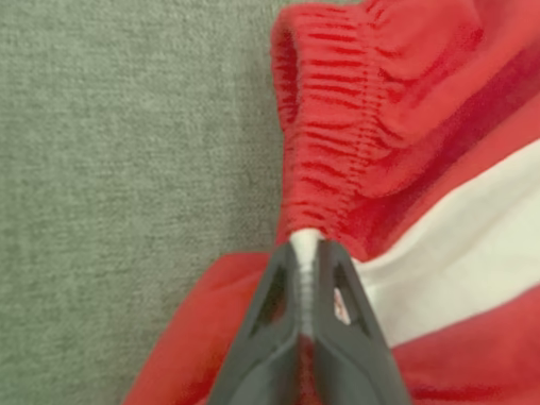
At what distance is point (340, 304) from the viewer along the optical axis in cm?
9.7

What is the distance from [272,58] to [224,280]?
53 millimetres

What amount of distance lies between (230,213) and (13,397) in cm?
5.7

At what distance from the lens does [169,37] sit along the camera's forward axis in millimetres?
122

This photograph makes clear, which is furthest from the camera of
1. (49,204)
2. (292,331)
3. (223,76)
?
(223,76)

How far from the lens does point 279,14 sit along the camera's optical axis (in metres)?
0.12

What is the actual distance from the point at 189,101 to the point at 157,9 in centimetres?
2.2

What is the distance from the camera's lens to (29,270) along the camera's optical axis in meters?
0.10

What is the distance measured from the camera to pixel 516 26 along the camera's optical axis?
137 mm

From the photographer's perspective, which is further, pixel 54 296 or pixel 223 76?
pixel 223 76

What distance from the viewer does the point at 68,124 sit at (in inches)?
4.32

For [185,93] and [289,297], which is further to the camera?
[185,93]

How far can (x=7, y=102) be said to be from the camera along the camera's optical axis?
106 millimetres

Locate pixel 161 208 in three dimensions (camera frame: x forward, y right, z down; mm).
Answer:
(114, -23, 2)

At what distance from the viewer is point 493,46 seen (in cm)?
13.3

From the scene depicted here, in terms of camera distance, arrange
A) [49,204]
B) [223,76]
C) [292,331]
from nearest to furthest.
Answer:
1. [292,331]
2. [49,204]
3. [223,76]

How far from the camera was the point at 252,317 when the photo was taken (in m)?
0.09

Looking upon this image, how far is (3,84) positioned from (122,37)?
2.7 cm

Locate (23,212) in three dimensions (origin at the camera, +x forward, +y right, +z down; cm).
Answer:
(10.3, -4.8, 0.2)

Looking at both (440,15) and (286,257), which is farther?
(440,15)

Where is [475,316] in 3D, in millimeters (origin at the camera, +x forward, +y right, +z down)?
(106, 44, 24)

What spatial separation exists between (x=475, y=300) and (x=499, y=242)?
0.01m

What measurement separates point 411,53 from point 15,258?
98 millimetres
